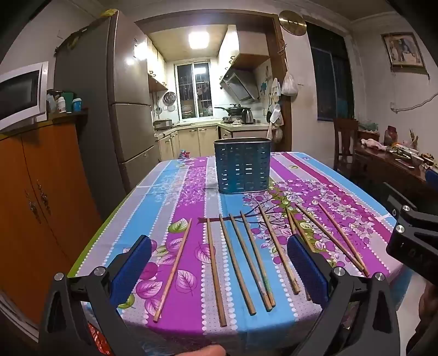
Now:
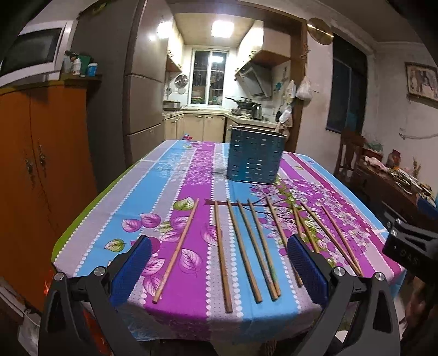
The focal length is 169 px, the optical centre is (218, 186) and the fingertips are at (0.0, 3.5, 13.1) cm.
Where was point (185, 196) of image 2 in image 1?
[179, 218]
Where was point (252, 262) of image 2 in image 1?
[245, 275]
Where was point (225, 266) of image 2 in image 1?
[219, 282]
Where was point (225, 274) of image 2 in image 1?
[218, 290]
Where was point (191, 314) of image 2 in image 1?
[188, 330]
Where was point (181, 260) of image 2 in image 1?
[177, 281]
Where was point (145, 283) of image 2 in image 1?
[146, 305]
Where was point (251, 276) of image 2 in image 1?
[245, 289]
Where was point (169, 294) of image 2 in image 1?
[167, 313]
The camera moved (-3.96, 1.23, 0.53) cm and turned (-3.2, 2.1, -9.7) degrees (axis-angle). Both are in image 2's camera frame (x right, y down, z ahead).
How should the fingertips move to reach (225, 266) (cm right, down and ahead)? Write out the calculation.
Match in image 1: (219, 282)
Lens distortion: too large to triangulate
Depth ≈ 21.5 cm
Right of the camera ≈ 1.0 cm
Down from the camera ≈ 11.1 cm
From the fingertips = (right, down, depth) − fingertips = (1.0, 11.1, 21.5) − (0.0, 3.5, 13.1) = (1.0, 7.6, 8.4) cm
Between the fingers? no
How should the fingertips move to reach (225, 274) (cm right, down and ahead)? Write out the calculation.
Match in image 1: (218, 290)
Lens distortion: too large to triangulate
Depth ≈ 20.3 cm
Right of the camera ≈ 0.9 cm
Down from the camera ≈ 11.7 cm
From the fingertips = (right, down, depth) − fingertips = (0.9, 11.7, 20.3) − (0.0, 3.5, 13.1) = (0.9, 8.2, 7.2) cm
Between the fingers? no
